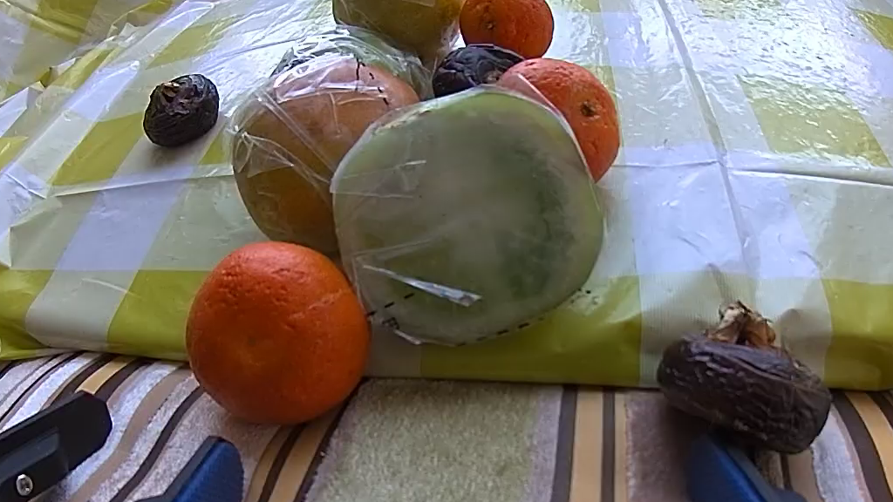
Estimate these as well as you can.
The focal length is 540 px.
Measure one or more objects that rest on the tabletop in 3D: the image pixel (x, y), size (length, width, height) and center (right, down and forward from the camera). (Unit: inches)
1. plastic-wrapped green melon: [471, 215]; [2.3, 1.7, 1.8]; [0.2, -0.1, 5.0] in

